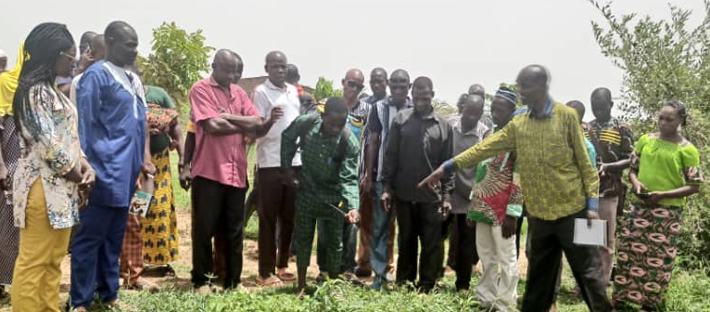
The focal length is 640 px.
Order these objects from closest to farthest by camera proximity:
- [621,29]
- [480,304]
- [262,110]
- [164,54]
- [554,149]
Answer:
[554,149] → [480,304] → [262,110] → [621,29] → [164,54]

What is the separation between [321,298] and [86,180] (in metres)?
1.53

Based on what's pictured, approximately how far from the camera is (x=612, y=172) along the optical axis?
5.80 m

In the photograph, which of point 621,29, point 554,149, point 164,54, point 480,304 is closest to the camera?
point 554,149

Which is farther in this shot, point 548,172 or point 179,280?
point 179,280

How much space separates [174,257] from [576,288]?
12.9ft

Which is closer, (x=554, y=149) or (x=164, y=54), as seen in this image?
(x=554, y=149)

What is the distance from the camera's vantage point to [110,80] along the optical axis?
4374 millimetres

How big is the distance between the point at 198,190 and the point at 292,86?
1669mm

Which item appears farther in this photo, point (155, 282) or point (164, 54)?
point (164, 54)

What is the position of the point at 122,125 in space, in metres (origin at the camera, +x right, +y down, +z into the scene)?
(-1.59, -0.20, 4.42)

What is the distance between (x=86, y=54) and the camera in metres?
5.67

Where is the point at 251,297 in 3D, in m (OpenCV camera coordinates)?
(-0.62, 0.84, 3.80)

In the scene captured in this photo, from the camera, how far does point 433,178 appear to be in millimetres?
4677

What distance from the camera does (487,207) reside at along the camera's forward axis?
498 cm

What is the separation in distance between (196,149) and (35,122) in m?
1.86

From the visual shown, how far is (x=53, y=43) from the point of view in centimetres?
367

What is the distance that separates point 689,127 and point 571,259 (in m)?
4.27

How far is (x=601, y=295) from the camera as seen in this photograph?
4145mm

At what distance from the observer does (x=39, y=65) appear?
11.9 ft

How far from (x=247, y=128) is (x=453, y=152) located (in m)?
1.84

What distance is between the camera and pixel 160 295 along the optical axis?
4740 mm

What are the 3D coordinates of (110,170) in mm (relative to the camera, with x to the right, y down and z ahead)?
(-1636, 98, 4314)
